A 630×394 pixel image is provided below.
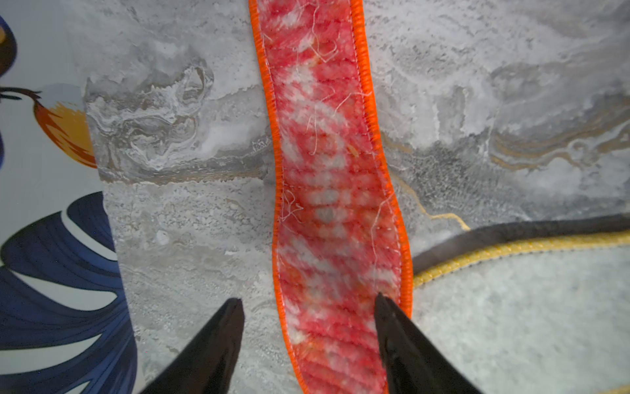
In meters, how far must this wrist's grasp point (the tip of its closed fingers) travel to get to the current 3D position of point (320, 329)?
0.050

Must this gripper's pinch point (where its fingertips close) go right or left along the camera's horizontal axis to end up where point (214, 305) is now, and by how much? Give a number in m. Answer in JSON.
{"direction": "left", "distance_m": 0.067}

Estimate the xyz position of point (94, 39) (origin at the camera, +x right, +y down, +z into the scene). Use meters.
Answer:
(-0.148, -0.094, 0.151)

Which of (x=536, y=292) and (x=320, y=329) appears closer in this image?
(x=536, y=292)

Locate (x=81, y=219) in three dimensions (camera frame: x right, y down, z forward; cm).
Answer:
(-19.8, 2.7, 19.0)

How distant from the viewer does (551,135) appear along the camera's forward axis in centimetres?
9.7

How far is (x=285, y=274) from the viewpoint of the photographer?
135mm

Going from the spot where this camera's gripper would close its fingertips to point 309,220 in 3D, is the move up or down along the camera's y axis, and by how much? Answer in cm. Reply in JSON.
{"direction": "up", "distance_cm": 3.2}

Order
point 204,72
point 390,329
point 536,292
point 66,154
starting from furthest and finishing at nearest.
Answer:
1. point 66,154
2. point 204,72
3. point 536,292
4. point 390,329

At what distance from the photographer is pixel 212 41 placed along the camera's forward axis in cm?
13.0

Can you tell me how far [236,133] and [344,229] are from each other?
83 millimetres

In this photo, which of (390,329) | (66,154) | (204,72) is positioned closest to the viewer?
(390,329)

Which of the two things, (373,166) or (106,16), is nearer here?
(373,166)

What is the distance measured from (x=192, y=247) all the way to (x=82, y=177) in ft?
0.422

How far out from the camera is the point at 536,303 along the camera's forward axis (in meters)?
0.104

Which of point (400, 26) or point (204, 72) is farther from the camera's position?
point (204, 72)

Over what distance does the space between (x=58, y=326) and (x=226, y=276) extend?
149mm

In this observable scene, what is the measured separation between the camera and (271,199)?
13.3cm

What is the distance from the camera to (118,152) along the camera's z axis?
0.513ft

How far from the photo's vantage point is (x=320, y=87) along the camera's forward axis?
0.381 feet

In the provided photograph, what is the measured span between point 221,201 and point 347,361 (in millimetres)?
119

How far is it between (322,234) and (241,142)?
71 millimetres

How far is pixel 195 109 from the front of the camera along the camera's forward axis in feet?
0.453

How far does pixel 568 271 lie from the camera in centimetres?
10.0

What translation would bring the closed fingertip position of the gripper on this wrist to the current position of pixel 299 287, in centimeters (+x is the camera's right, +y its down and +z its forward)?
(-0.7, 0.7, 3.8)

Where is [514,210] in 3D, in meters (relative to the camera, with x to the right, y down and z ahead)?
(0.096, 0.011, 0.104)

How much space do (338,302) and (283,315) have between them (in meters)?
0.037
